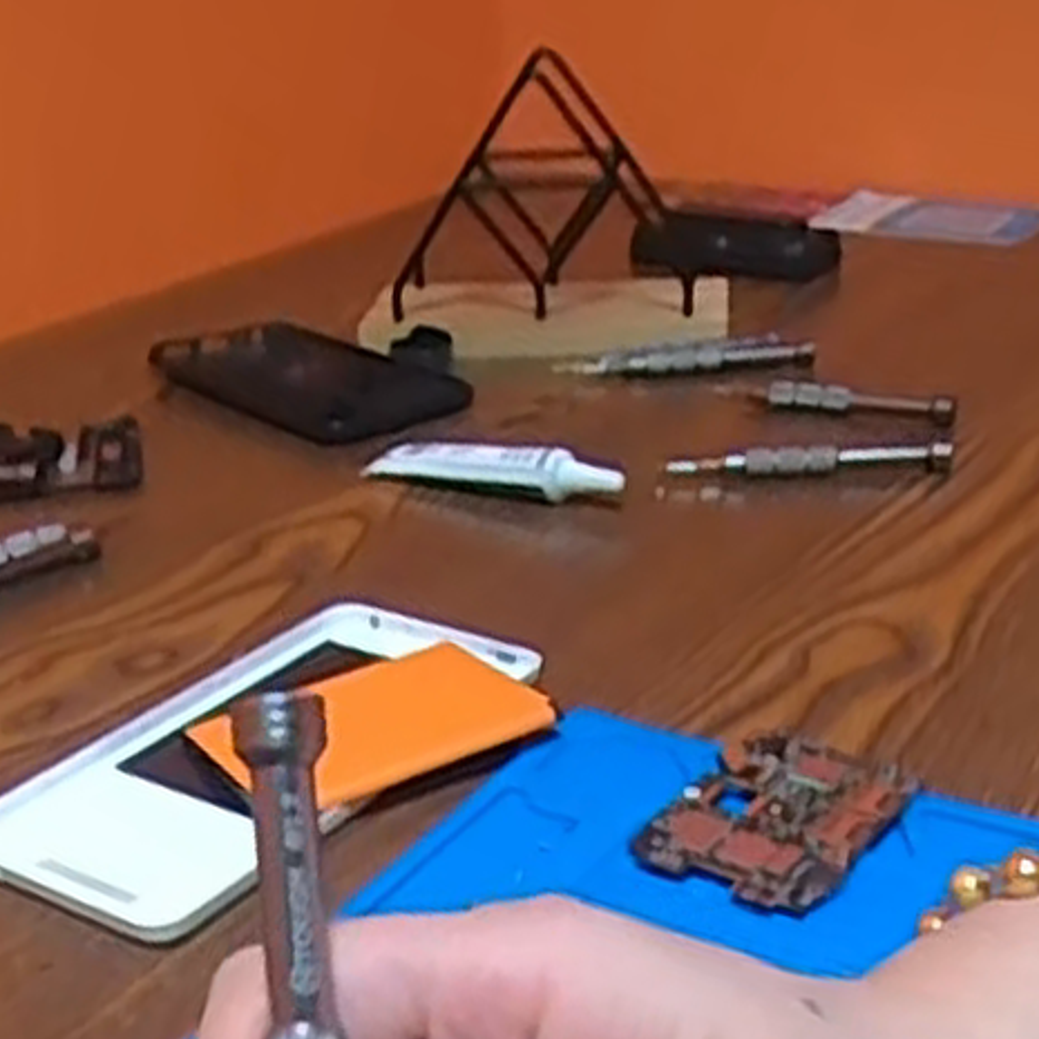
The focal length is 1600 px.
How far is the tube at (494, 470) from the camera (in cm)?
58.6
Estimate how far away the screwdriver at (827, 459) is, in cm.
59.7
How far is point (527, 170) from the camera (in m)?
0.722
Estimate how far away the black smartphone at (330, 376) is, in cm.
72.4
